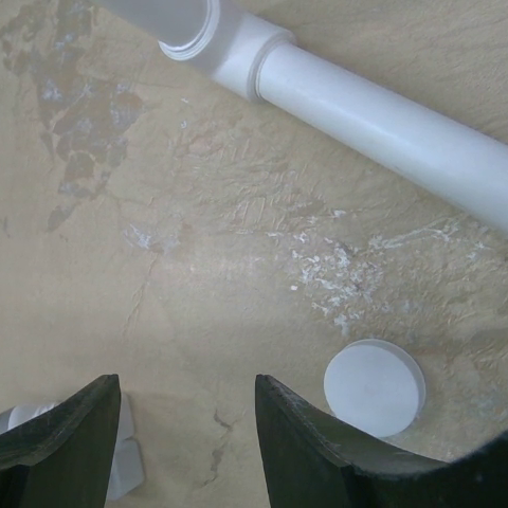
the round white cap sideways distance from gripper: right by 7.9 cm
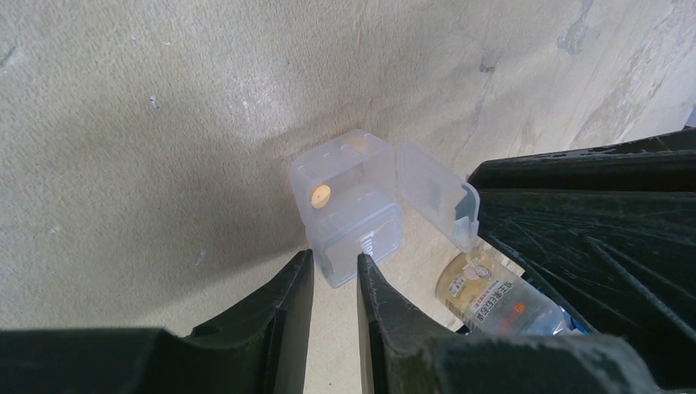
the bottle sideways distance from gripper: right by 9.7 cm
